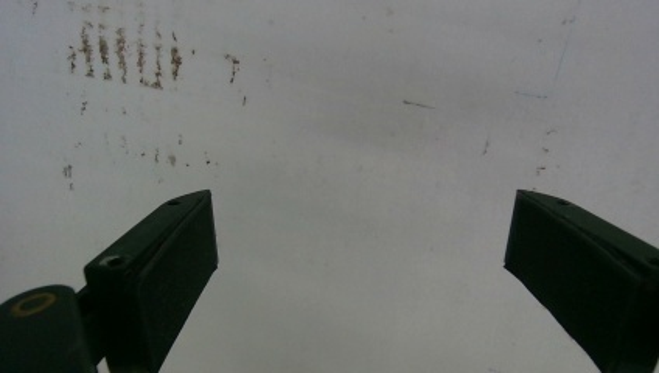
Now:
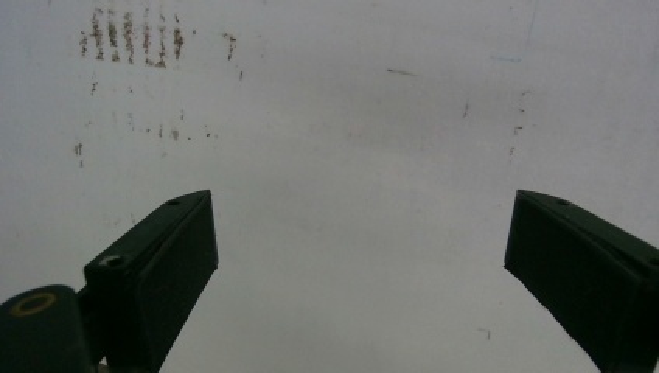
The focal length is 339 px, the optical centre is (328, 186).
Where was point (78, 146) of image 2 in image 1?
[67, 168]
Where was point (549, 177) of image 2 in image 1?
hidden
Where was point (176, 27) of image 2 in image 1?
[173, 45]
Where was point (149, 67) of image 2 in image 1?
[144, 87]
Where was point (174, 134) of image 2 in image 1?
[172, 159]
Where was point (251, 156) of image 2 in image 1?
[254, 186]
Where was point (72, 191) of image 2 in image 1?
[61, 215]
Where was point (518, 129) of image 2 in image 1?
[541, 169]
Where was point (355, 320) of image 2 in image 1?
[361, 357]
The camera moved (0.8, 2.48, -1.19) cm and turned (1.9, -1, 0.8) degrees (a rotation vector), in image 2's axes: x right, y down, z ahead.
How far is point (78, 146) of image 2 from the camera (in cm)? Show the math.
Match in image 1: (67, 168)
Lens distortion: small
With the camera's turn undone = (67, 168) rotated by (-1.9, 1, -0.8) degrees = (76, 183)
Parallax in y = 183 - 146 = 37 px
Pixels from centre = 183 - 186 = -3 px
Depth = (focal length × move down - pixels from centre × move ahead) / parallax = (339 × 2.48 - (-3) × (-1.19)) / 37 = (840.72 - 3.57) / 37 = 837.15 / 37 = 22.6 cm
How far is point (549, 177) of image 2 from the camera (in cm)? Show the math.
Match in image 1: hidden, so can't triangulate
Estimated depth ≈ 17.3 cm
